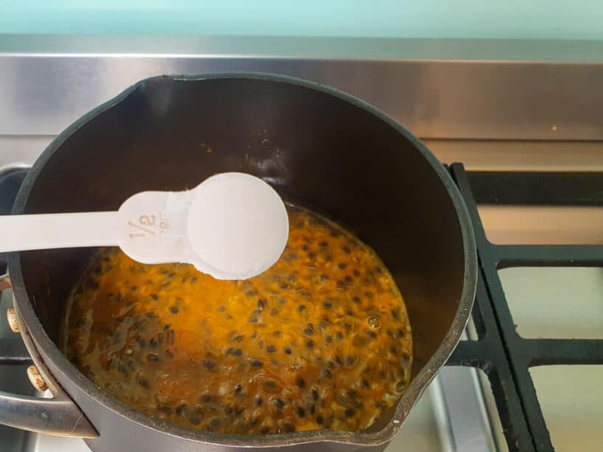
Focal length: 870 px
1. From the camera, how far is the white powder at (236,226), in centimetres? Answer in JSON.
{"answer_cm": 23.5}
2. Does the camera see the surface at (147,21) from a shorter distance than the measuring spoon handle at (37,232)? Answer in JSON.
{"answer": false}
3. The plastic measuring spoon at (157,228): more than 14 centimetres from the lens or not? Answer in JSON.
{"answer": true}
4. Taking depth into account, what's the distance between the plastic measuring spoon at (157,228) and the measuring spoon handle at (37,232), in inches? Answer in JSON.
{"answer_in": 1.3}
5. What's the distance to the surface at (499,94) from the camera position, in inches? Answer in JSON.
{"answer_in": 12.3}
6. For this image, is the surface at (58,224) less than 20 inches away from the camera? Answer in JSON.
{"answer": true}
